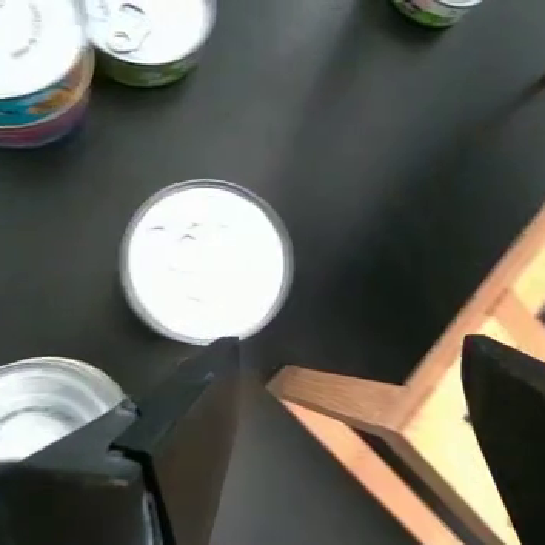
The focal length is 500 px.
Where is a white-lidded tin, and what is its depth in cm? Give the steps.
Position in the image: (205, 256)
Edges: (120, 261), (291, 261)
Span in the image = 291 - 120 = 171 px
True span ~ 8.8 cm
Distance from the camera = focal length * true span / span in the image = 500 * 8.8 / 171 = 25.7 cm
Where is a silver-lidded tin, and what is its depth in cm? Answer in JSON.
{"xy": [17, 407], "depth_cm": 21.3}
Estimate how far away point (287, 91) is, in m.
0.356
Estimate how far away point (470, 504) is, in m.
0.175
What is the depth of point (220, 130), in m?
0.336
